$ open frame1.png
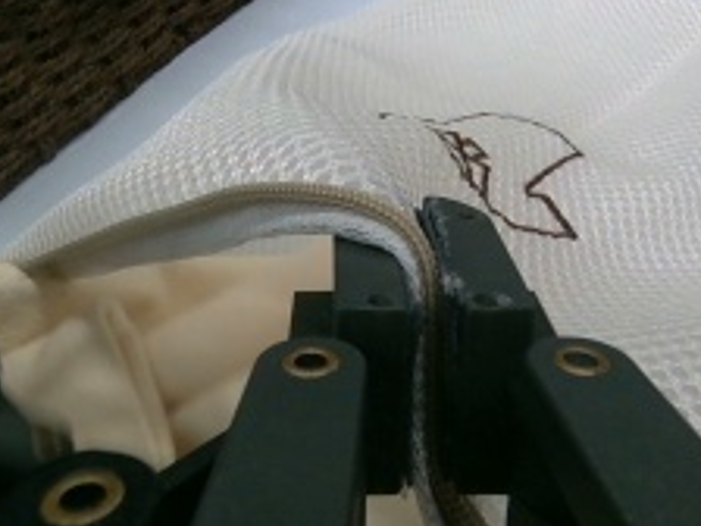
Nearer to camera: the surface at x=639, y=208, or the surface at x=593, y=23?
The surface at x=639, y=208.
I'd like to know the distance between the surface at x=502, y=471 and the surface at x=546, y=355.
Around 18 mm.
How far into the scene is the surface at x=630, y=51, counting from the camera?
Around 284 mm.
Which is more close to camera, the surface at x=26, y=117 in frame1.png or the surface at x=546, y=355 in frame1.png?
The surface at x=546, y=355 in frame1.png.
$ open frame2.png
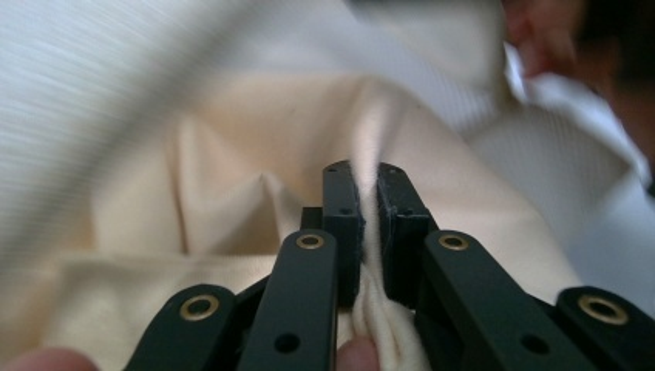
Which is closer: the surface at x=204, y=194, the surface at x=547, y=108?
The surface at x=204, y=194.
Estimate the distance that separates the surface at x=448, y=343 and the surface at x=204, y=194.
Around 94 mm.
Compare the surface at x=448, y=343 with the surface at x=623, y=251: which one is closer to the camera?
The surface at x=448, y=343.
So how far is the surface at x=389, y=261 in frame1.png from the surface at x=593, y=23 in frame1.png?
Around 261 mm.
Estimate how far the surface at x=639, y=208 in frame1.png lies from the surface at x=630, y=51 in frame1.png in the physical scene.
Around 99 mm.
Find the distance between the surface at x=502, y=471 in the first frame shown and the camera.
Around 82 mm.
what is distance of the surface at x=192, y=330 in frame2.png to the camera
Around 56 mm.
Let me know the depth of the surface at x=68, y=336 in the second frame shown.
Around 90 mm.
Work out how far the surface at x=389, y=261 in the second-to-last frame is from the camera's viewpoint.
Around 91 mm.
